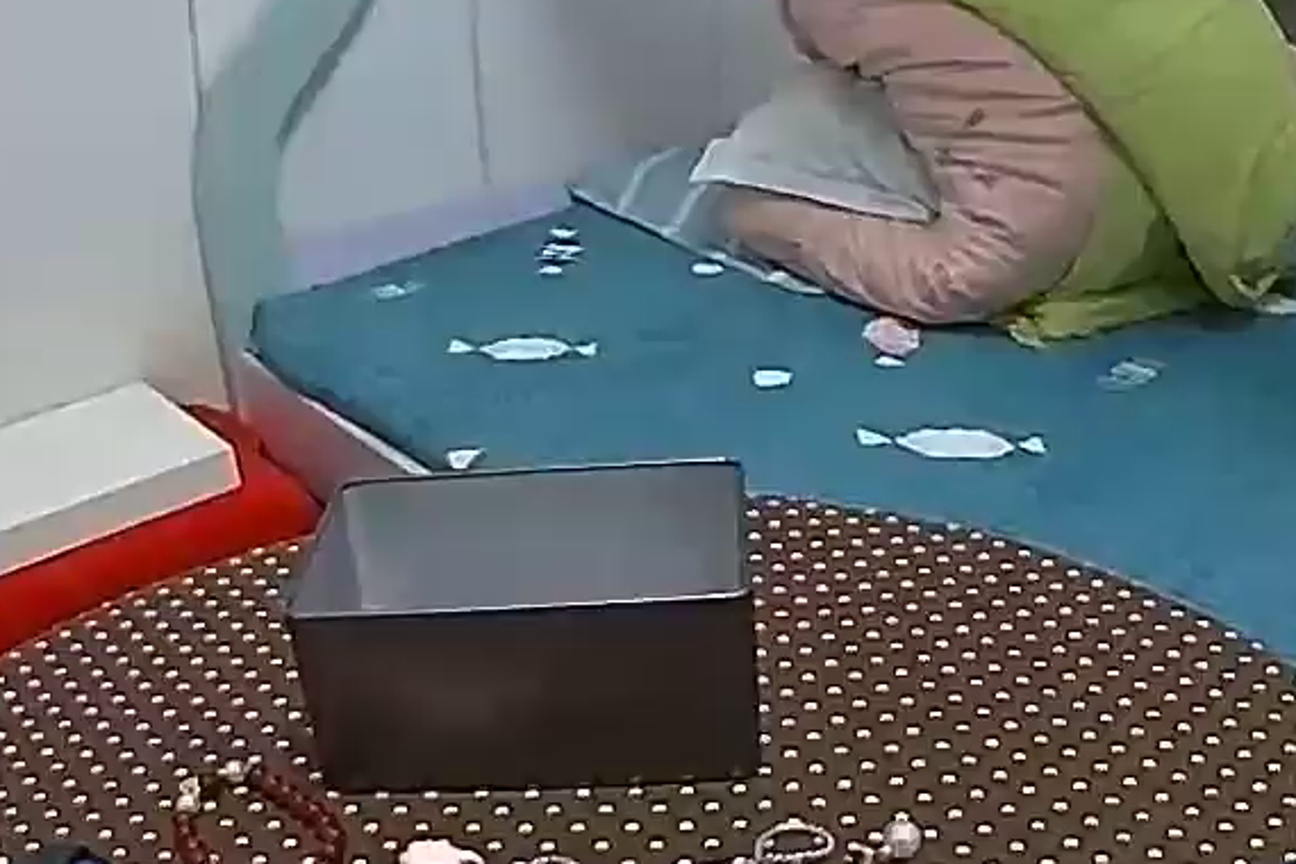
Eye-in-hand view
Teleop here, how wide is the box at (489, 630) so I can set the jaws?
Somewhere near 13.9 cm.
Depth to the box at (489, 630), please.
I'd say 41.2 cm.
